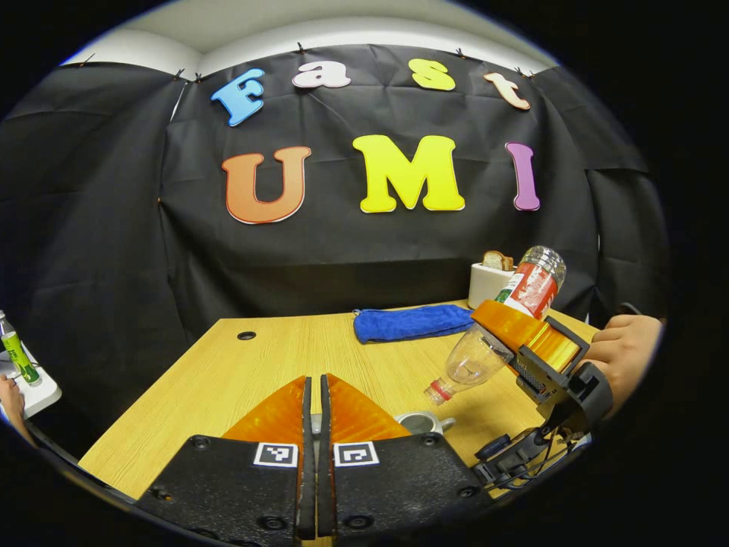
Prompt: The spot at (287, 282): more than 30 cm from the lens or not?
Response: yep

